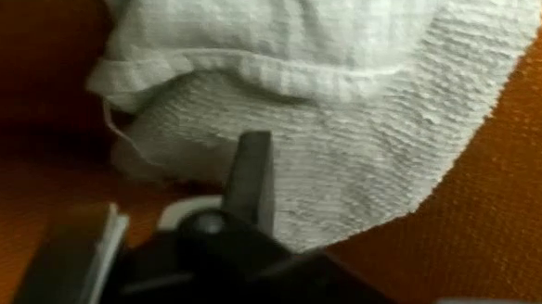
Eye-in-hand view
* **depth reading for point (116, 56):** 26.2 cm
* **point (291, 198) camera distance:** 30.2 cm
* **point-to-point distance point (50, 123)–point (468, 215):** 27.1 cm
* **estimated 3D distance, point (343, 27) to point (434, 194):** 9.6 cm
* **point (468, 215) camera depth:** 29.0 cm
